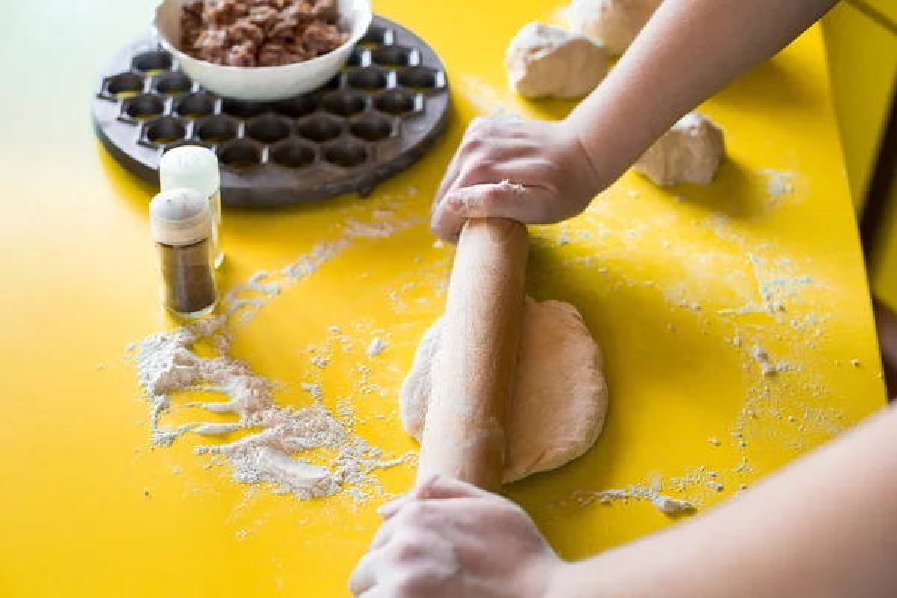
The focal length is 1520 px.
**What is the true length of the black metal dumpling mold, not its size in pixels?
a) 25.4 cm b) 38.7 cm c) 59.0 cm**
a)

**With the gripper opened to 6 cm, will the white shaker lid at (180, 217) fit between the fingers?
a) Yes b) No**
a)

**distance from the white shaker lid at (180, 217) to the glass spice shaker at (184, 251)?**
2.5 cm.

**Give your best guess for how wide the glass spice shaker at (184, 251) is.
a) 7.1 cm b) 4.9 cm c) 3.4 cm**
c)

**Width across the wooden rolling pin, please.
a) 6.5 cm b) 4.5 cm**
b)

